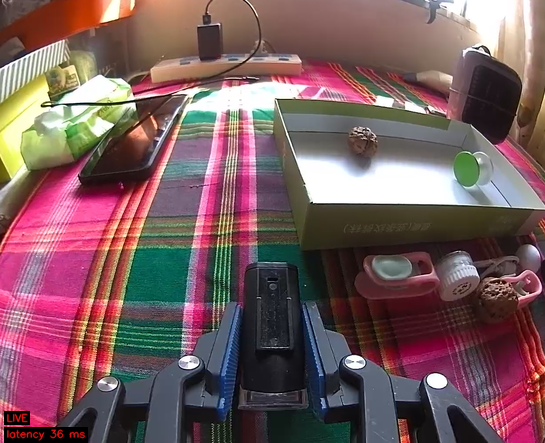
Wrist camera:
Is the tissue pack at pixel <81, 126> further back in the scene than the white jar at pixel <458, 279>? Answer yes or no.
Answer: Yes.
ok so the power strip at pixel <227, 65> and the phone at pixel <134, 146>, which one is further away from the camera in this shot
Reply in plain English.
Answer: The more distant is the power strip.
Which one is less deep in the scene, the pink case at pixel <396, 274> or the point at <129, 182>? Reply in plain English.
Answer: The pink case at pixel <396, 274> is closer.
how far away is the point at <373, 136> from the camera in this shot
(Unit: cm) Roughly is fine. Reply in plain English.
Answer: Approximately 22 centimeters.
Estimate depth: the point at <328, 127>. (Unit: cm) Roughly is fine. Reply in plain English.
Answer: About 25 centimeters.
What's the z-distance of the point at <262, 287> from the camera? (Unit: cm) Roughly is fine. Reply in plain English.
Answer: 11 centimeters, roughly.
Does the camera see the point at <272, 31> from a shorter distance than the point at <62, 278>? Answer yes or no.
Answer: No.
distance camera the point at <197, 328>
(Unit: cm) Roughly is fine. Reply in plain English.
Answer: Roughly 12 centimeters from the viewpoint.
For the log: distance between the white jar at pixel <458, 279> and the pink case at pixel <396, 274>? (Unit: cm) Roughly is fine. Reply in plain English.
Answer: Looks like 4 centimeters.
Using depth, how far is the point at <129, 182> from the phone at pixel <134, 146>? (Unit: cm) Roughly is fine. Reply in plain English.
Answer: approx 4 centimeters
